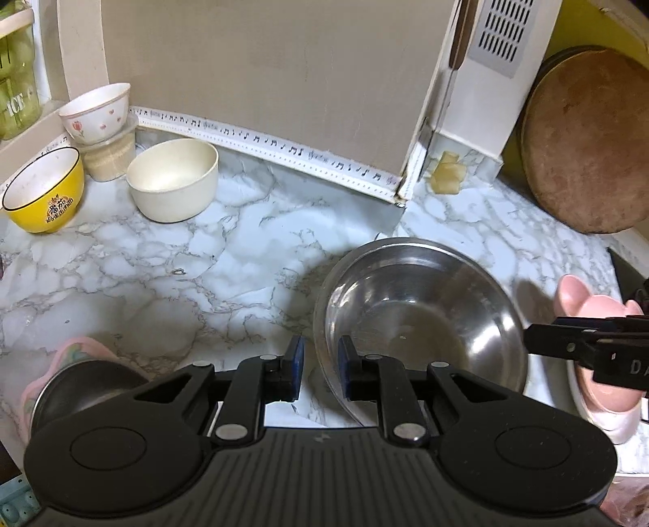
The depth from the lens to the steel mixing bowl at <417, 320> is 263 mm.
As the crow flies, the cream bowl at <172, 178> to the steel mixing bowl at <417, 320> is 336 mm.
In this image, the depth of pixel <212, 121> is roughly 334 mm.
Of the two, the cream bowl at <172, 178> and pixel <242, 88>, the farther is the cream bowl at <172, 178>.
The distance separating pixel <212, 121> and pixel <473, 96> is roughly 391 mm.
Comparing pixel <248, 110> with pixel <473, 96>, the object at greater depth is pixel <473, 96>.
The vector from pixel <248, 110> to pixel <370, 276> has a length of 230 mm.
